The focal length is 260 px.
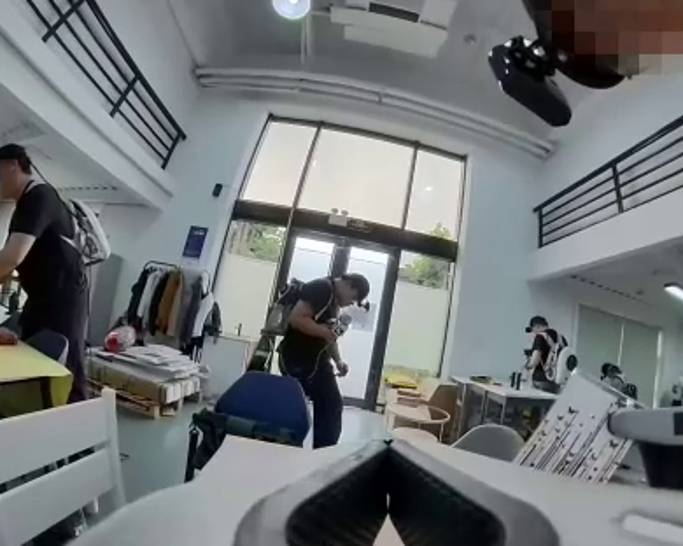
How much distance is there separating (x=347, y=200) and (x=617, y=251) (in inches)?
146.95

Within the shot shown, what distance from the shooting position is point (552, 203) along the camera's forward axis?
11.480 feet

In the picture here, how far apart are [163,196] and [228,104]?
1.933 m

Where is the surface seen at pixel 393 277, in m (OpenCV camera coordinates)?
(0.761, 0.055, 3.873)

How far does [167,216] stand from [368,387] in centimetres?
389.5

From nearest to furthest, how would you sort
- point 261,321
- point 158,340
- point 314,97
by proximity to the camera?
point 158,340 → point 261,321 → point 314,97

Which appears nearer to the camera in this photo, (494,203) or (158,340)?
(158,340)

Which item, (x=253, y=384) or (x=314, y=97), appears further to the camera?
(x=314, y=97)

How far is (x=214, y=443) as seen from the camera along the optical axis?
0.941 metres

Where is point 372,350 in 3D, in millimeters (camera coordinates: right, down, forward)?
(427, 1126, 3683)

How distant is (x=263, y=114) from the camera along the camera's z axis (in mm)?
4228

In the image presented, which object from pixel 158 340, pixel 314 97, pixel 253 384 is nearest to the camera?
pixel 253 384

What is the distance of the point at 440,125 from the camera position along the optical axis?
4.066 meters

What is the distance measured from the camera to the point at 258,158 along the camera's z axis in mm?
4315

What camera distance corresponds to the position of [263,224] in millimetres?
4030

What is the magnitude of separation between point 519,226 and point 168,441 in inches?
204.86

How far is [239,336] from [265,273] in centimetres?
99.3

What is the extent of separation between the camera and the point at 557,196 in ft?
10.872

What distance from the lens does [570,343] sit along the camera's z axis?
10.835ft

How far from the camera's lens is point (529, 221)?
3.757 metres

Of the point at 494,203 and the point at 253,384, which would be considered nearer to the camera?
the point at 253,384

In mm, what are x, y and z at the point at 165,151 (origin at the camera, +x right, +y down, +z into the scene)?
(-2742, -1921, 3738)

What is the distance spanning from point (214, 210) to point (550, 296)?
5357mm
